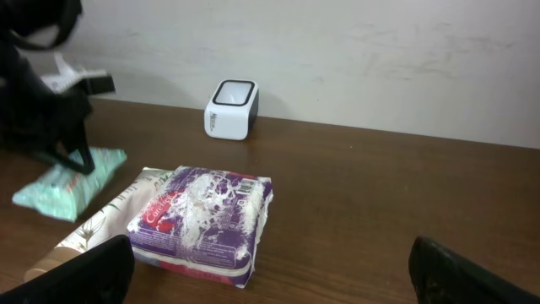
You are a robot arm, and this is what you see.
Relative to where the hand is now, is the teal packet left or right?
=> left
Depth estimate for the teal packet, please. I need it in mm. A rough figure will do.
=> 325 mm
